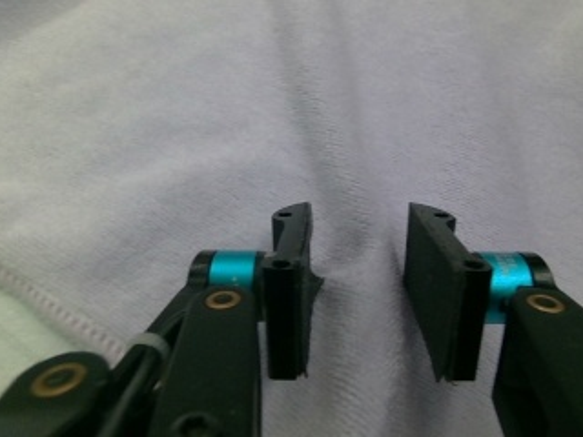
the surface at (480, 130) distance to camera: 13.7 cm
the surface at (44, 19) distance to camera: 16.6 cm
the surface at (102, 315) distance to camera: 9.1 cm
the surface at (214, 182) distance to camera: 12.7 cm
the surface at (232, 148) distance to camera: 13.4 cm
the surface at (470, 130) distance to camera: 13.7 cm
